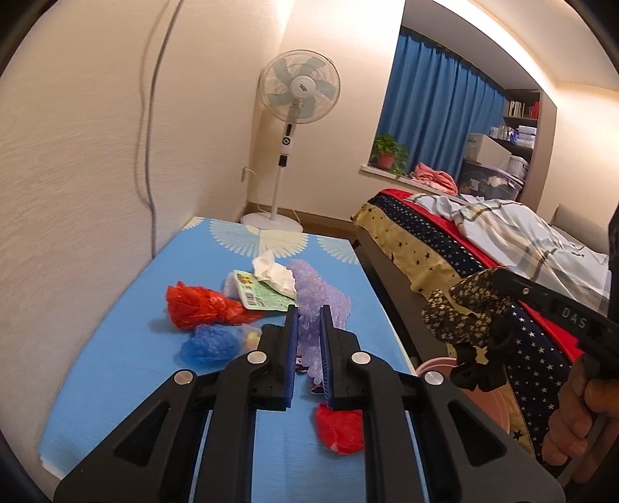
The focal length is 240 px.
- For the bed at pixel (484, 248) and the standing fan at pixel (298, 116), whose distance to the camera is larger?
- the standing fan
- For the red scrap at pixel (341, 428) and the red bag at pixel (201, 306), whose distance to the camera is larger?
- the red bag
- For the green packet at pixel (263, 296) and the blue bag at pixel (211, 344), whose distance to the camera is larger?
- the green packet
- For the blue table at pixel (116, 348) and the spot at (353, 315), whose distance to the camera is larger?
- the spot at (353, 315)
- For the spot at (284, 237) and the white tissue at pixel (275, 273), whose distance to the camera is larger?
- the spot at (284, 237)
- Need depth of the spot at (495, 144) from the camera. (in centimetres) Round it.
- ~174 cm
